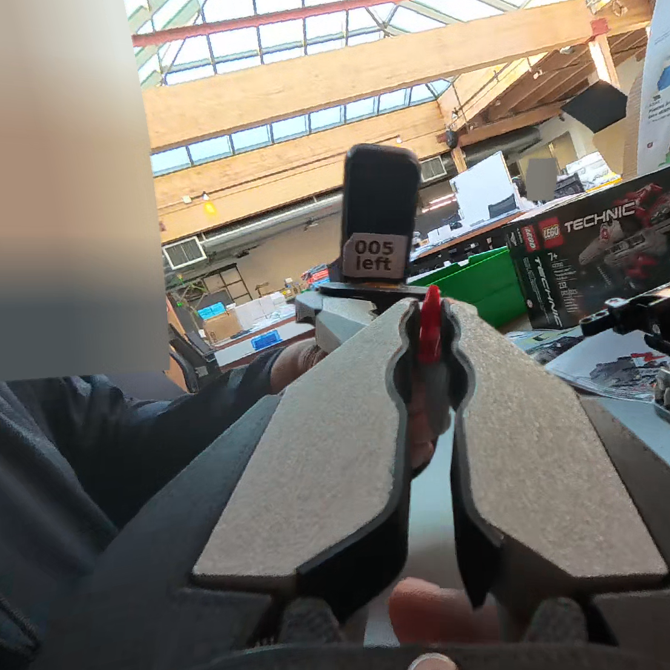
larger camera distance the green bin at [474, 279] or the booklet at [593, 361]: the green bin
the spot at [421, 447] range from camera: 27 cm
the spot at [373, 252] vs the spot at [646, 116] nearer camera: the spot at [373, 252]
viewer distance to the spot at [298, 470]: 8 cm
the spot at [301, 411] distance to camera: 9 cm
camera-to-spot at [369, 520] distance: 7 cm
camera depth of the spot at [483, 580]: 7 cm
